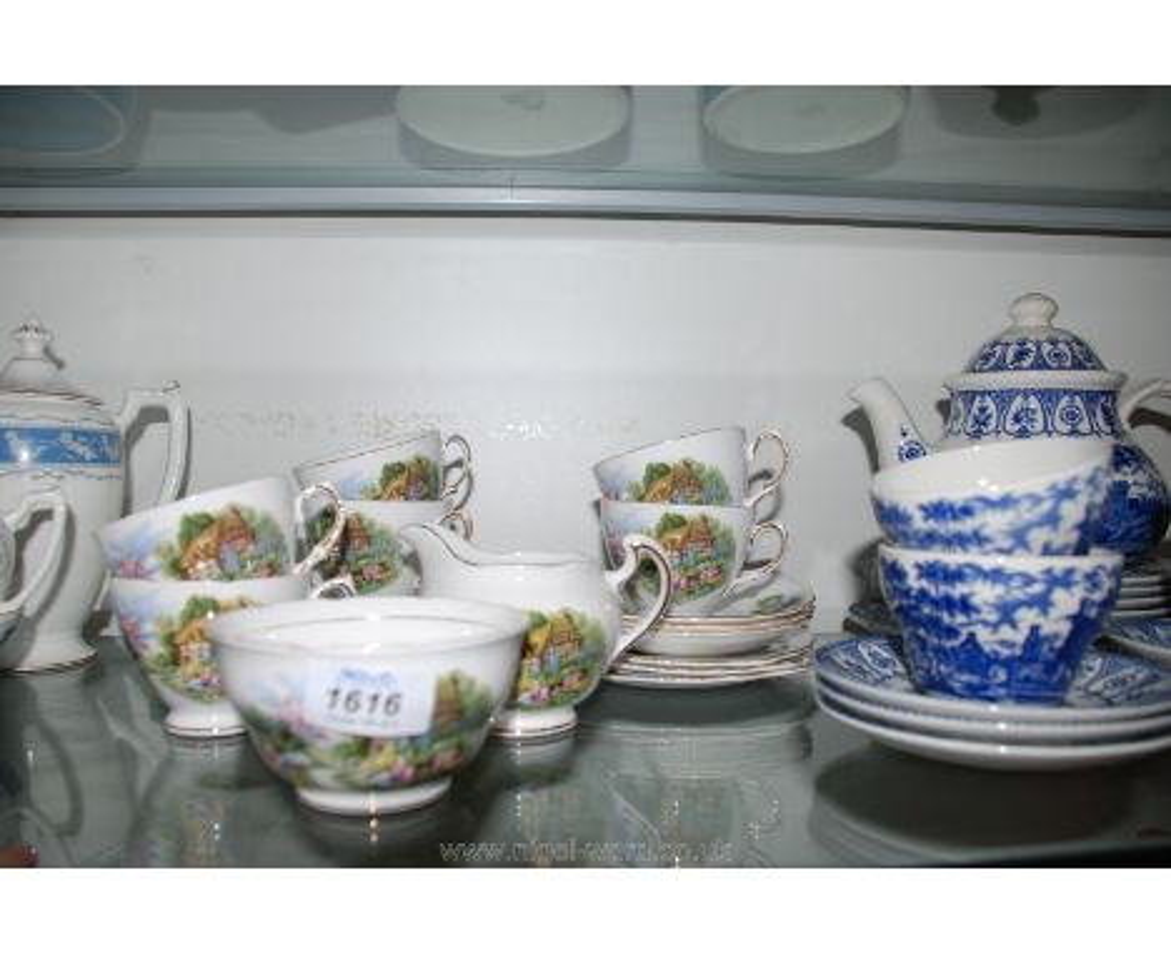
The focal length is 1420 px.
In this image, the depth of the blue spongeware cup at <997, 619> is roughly 63.9 centimetres.
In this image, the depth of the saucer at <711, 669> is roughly 77.1 centimetres.
